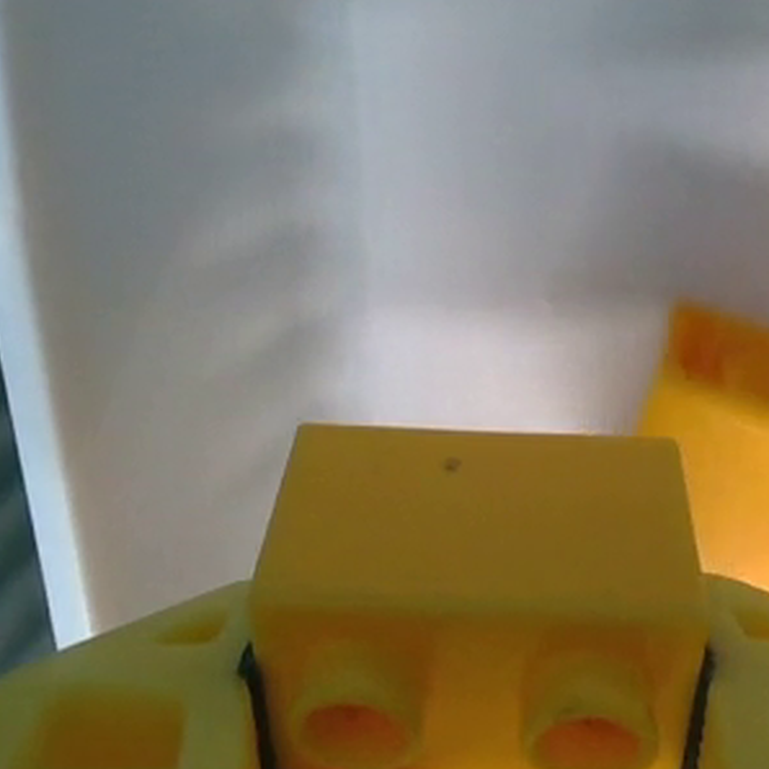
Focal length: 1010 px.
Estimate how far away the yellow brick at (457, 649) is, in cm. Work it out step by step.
Physical size: about 3.1 cm
Edges: (256, 649), (703, 649)
Apparent size = 703 - 256 = 447 px
Distance = focal length * physical size / apparent size = 1010 * 3.1 / 447 = 7.0 cm
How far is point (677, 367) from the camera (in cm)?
13.0
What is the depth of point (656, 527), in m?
0.075
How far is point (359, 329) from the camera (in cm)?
16.4
